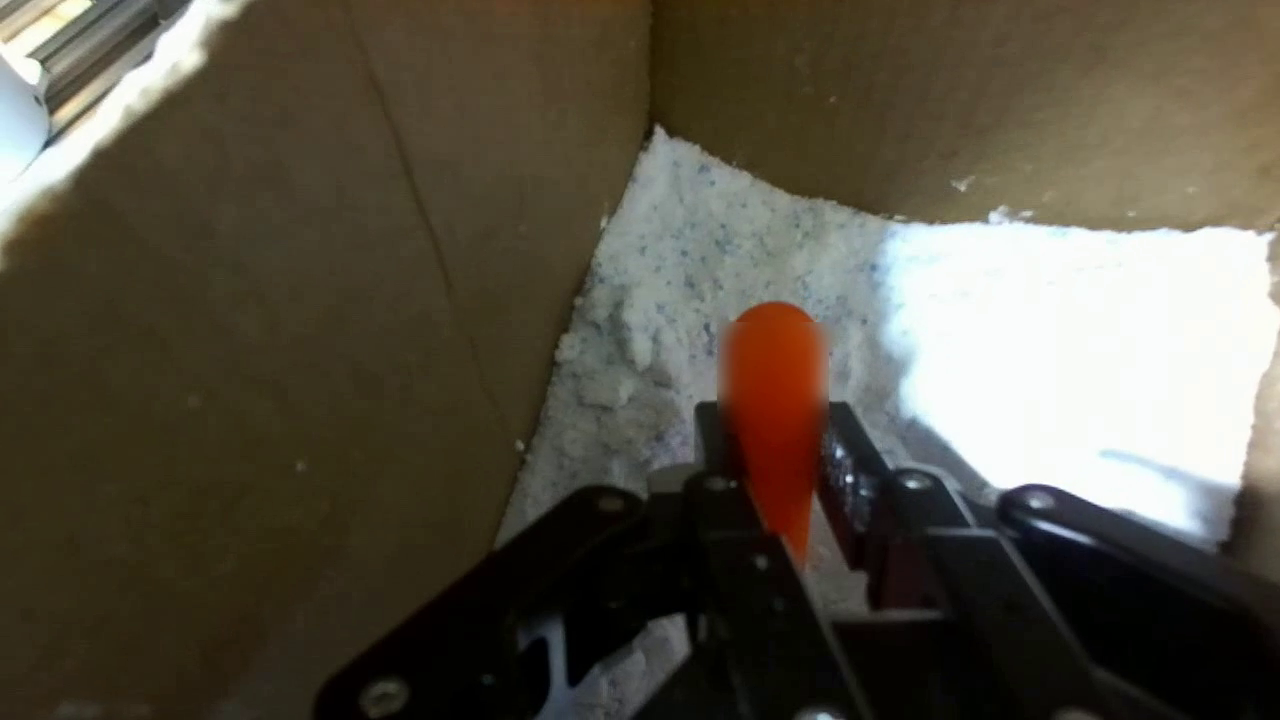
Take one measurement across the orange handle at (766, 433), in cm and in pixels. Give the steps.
Physical size ≈ 1.9 cm
Endpoints: (734, 433), (822, 433)
Apparent size = 822 − 734 = 88 px
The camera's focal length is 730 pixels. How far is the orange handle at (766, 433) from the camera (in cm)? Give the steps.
Depth = focal length × physical size / apparent size = 730 × 1.9 / 88 = 15.8 cm
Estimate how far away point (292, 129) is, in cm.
7.6
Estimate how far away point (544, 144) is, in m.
0.137
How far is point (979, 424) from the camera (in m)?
0.181
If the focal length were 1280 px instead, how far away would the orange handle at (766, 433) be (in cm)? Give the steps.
Depth = focal length × physical size / apparent size = 1280 × 1.9 / 88 = 27.6 cm
